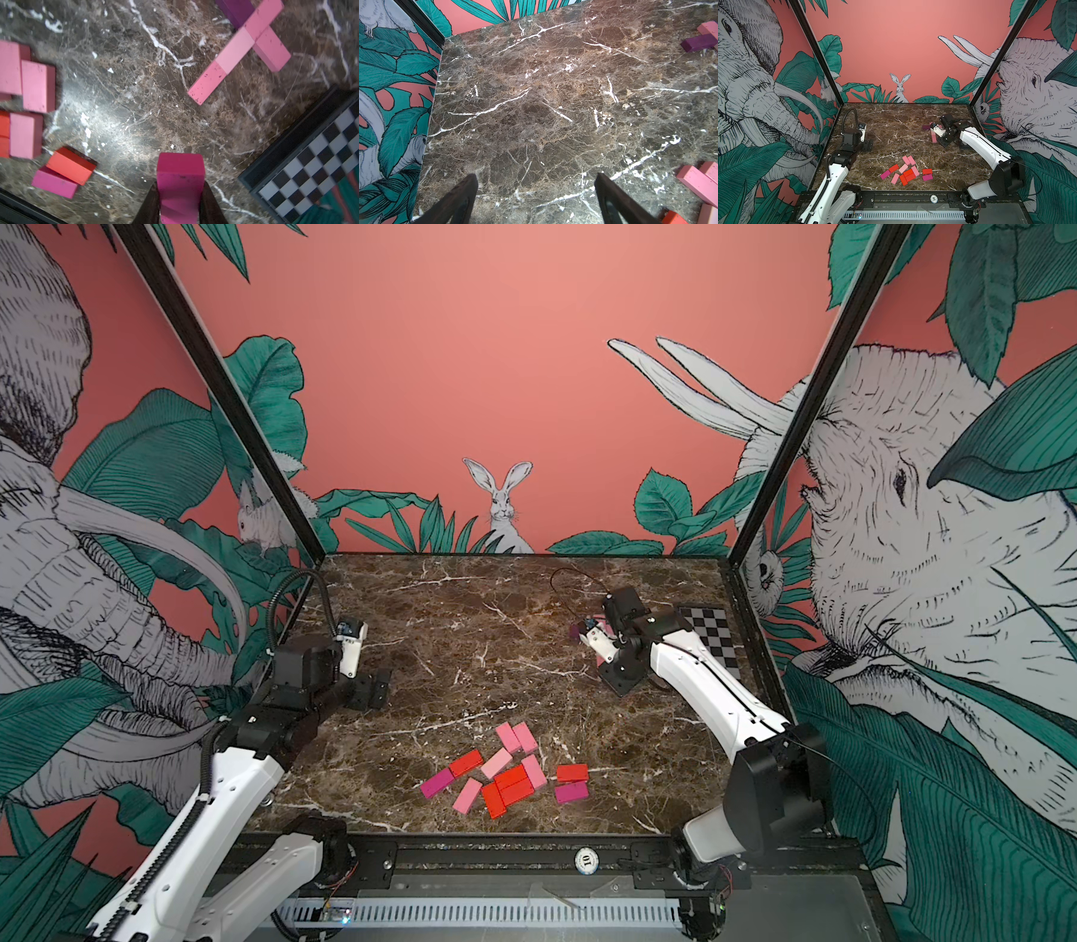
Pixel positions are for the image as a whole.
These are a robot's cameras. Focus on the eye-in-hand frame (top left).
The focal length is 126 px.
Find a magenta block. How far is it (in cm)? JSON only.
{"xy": [181, 166], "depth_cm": 7.7}
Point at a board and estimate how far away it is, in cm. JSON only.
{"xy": [310, 155], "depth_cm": 21.7}
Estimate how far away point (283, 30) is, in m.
0.207
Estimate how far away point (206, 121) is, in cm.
22.3
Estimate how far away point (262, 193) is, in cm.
22.2
